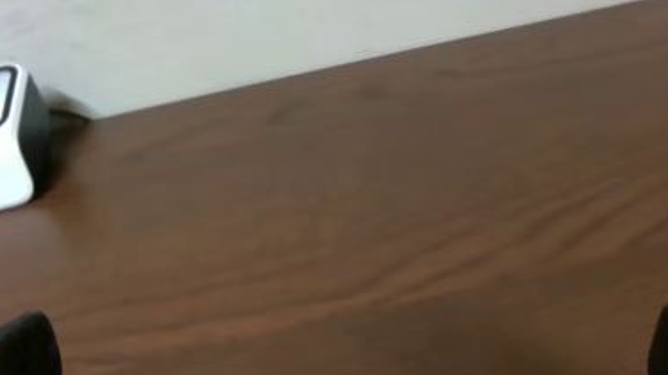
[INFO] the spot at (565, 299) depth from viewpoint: 30cm
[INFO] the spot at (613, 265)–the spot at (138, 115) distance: 46cm
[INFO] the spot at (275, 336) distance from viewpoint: 32cm
